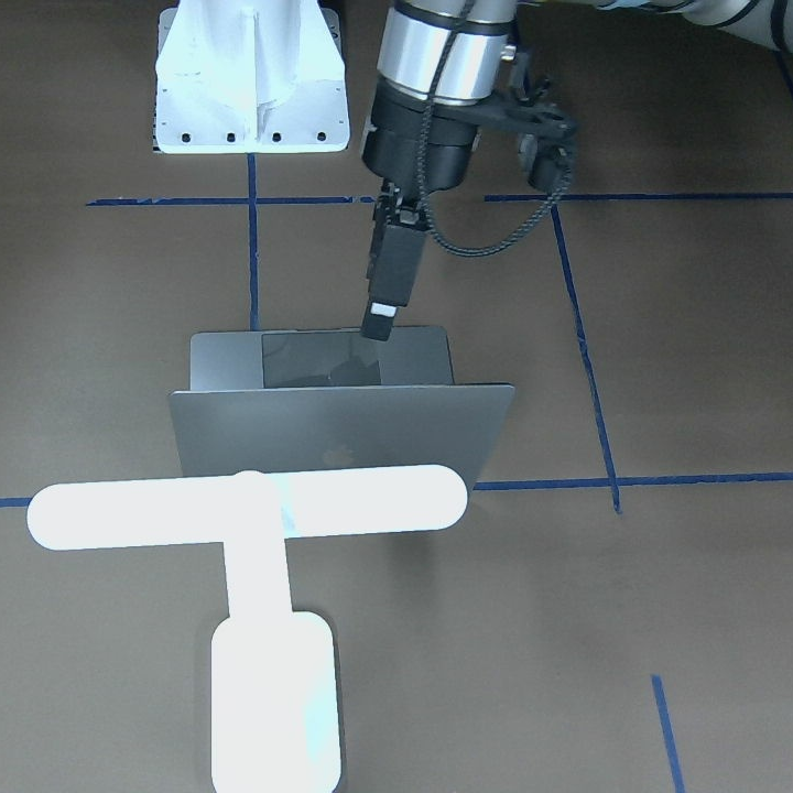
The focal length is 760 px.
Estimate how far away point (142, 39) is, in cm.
111.1
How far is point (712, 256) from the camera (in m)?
1.001
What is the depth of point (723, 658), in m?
0.783
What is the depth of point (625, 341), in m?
0.931
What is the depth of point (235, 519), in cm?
46.9
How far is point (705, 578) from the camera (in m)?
0.817
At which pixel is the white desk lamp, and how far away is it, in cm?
(274, 719), 42.4 cm
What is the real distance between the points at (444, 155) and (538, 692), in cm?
54.3
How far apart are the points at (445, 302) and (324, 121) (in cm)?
31.2
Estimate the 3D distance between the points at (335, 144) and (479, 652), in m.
0.670
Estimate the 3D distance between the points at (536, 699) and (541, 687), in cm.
1.3
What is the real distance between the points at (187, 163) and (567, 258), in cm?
51.6
